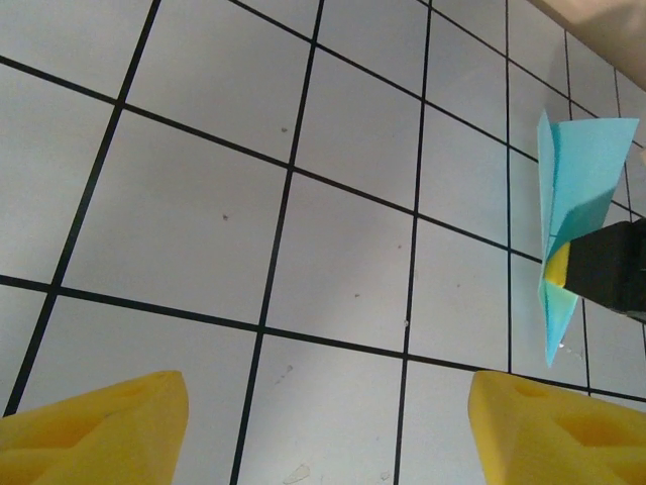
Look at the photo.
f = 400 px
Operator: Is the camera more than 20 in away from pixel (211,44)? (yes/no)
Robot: no
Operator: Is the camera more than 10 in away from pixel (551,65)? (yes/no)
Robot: yes
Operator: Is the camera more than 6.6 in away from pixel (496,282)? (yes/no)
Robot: yes
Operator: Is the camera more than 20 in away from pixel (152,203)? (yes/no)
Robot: no
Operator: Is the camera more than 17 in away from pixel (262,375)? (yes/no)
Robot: no
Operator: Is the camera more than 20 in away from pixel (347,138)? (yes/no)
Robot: no
